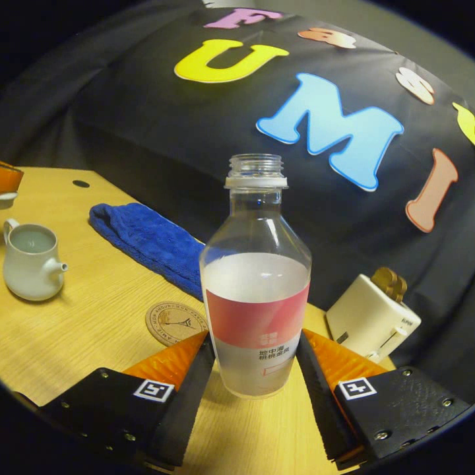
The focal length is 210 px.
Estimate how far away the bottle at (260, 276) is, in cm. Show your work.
True size ≈ 5.1 cm
Opposite edges: (201, 276), (309, 276)
Size in the image = 309 − 201 = 108 px
Depth = focal length × true size ÷ size in the image = 210 × 5.1 ÷ 108 = 9.9 cm
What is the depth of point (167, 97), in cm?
47.4
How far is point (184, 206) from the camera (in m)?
0.56
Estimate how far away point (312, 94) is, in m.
0.45
